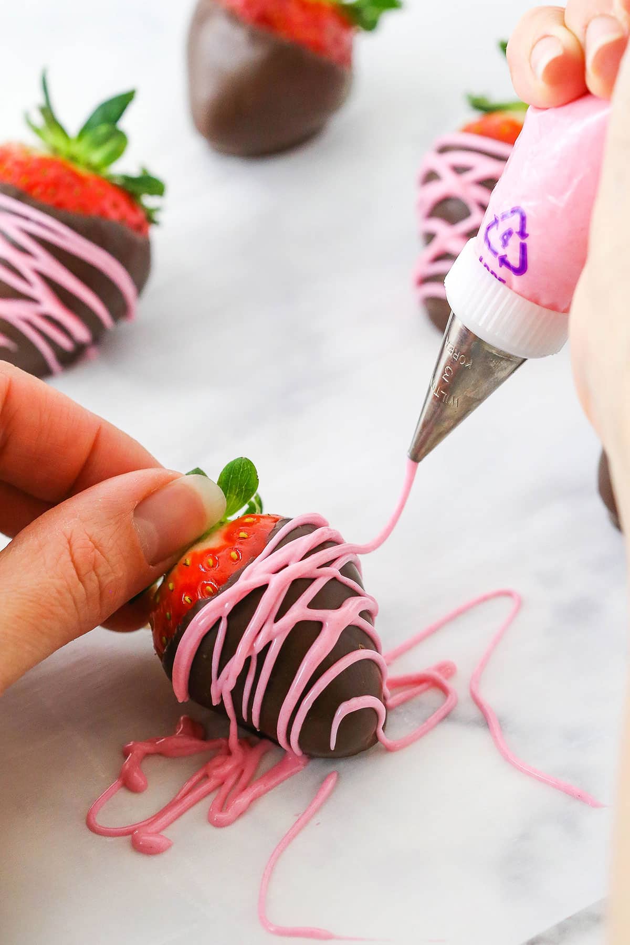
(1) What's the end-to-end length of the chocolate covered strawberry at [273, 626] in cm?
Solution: 5.8 centimeters
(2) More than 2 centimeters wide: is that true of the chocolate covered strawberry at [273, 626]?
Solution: yes
